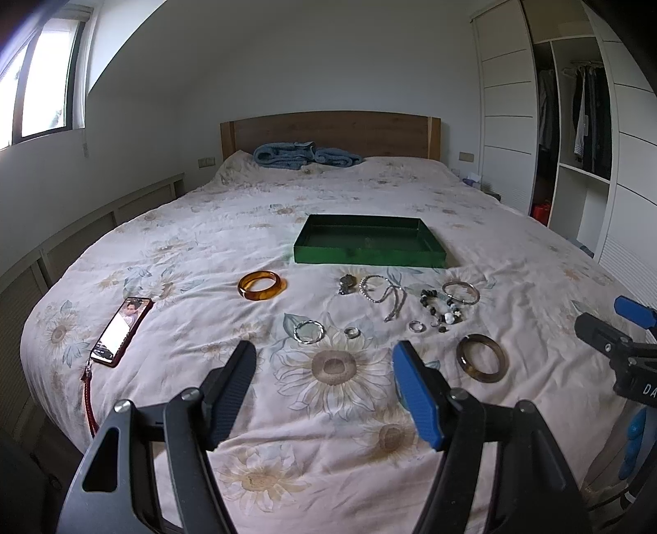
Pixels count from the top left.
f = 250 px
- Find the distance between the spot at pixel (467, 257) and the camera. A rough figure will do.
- Around 19 in.
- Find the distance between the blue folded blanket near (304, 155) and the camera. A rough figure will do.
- Around 63 in.
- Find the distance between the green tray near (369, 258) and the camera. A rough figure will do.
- Around 19 in.
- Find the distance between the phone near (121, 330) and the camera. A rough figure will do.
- Around 13 in.
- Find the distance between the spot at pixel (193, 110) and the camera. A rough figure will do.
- Around 65 in.
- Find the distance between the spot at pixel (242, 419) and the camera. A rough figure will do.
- Around 9 in.
